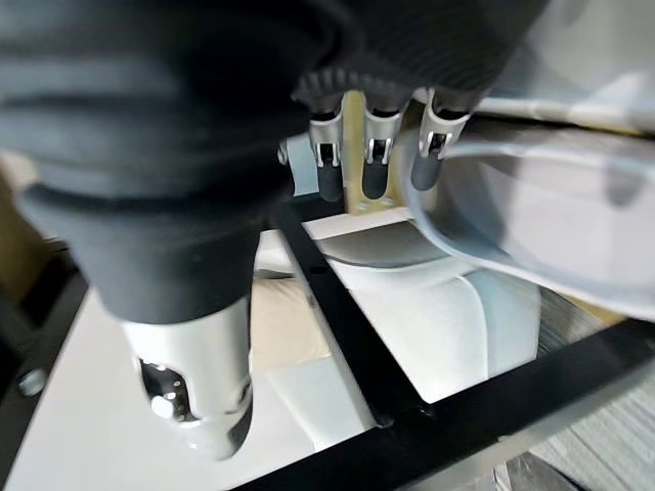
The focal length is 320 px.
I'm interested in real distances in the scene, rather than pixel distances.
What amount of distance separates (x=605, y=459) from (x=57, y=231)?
1.022m

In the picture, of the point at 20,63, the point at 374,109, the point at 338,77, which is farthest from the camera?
the point at 374,109

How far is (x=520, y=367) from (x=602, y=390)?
0.032 metres

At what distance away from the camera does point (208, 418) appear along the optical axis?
75 mm

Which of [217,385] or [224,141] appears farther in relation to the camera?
[217,385]

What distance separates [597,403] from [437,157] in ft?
0.420

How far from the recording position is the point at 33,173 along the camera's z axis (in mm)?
208

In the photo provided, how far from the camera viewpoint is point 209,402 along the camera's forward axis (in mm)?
72

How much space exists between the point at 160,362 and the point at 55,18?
0.183 feet

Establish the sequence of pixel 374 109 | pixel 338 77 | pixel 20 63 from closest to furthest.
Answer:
pixel 20 63 → pixel 338 77 → pixel 374 109

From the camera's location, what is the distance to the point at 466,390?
133mm

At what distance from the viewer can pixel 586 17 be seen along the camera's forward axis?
0.123m

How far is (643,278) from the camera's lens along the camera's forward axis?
139 mm

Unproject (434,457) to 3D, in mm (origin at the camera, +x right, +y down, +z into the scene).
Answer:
(42, 69, 111)

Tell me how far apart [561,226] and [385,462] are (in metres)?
0.141

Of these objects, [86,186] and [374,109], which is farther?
[374,109]

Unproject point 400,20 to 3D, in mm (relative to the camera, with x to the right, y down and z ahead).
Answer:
(15, -41, 56)

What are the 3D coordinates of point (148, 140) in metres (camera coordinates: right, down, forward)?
(-0.022, -0.016, 0.043)

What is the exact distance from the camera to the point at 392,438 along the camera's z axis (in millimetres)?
116

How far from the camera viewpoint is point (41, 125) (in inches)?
1.69

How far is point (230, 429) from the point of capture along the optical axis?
0.081m

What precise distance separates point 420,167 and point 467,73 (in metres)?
0.089

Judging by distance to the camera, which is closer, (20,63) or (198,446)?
(20,63)
